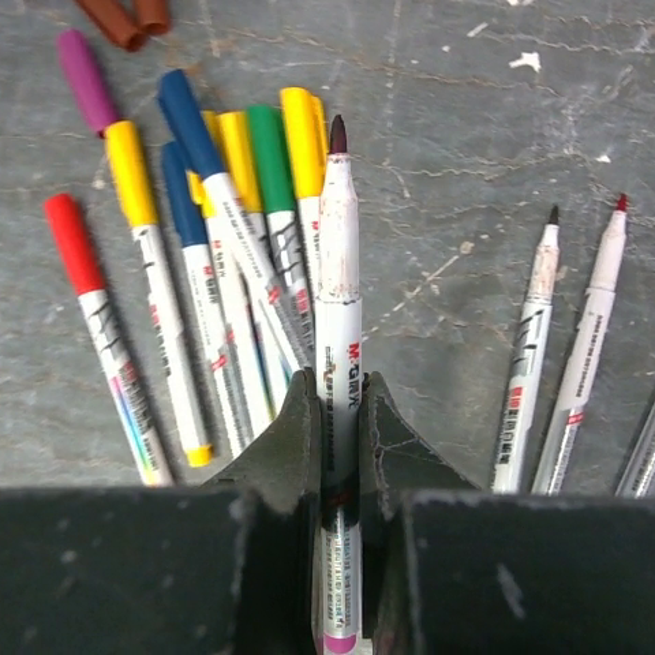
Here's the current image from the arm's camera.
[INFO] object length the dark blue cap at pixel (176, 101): 0.041 metres.
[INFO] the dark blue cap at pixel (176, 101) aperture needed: 0.012 metres.
